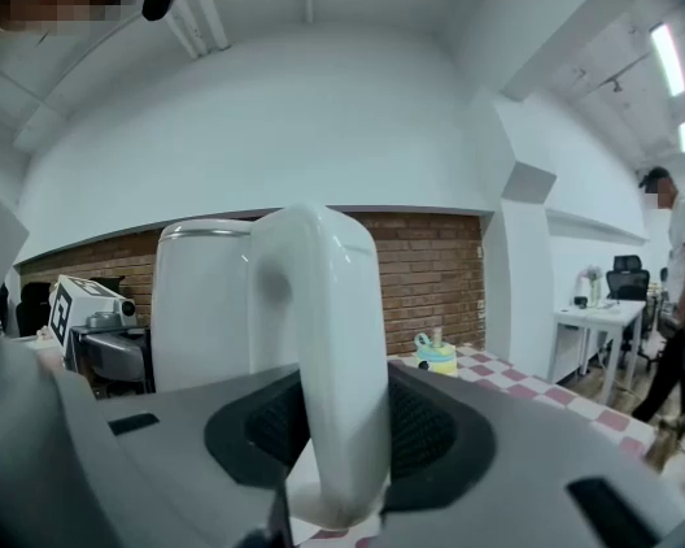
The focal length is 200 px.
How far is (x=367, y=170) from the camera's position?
0.831 meters

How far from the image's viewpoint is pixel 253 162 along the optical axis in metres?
0.802

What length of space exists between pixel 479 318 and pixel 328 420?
122.7 cm

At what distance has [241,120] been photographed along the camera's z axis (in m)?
0.803

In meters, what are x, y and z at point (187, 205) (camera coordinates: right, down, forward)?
(-0.749, -0.324, 0.779)

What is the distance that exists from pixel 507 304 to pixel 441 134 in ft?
3.216

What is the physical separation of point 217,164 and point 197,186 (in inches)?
5.61

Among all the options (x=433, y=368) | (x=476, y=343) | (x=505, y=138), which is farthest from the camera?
(x=476, y=343)

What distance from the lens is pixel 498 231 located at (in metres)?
0.855

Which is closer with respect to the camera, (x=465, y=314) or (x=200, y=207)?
(x=200, y=207)

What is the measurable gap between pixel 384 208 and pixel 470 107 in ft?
3.018

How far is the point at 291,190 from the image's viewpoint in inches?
31.82

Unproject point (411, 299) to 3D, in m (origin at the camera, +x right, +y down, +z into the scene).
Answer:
(0.354, 0.130, 0.962)

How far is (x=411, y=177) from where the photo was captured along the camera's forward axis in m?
0.843

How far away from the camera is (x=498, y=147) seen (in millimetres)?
730

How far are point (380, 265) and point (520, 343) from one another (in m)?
0.882

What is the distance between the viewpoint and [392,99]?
2.800ft

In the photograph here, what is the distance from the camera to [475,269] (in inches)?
38.96

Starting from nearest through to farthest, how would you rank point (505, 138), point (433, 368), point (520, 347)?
point (433, 368) → point (505, 138) → point (520, 347)

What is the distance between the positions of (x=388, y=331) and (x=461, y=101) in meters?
1.494

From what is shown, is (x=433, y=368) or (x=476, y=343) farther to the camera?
(x=476, y=343)

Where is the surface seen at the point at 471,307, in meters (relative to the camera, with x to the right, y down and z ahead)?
(0.732, 0.191, 0.981)
